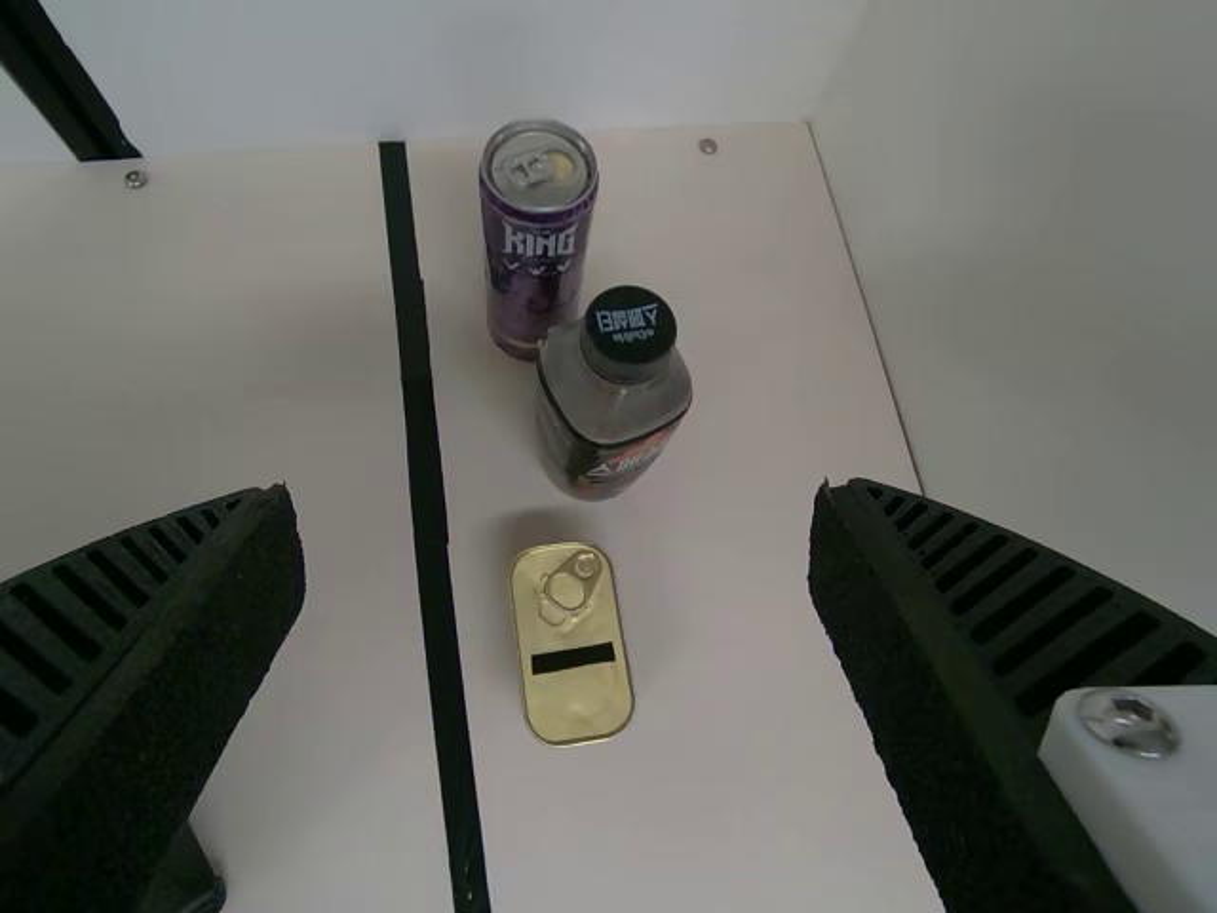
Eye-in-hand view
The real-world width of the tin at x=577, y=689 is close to 5.4 centimeters.
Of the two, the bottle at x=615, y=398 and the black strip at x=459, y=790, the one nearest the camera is the bottle.
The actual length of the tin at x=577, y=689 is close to 10.0 centimeters.
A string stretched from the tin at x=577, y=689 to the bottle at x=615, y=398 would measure 15.0 centimeters.
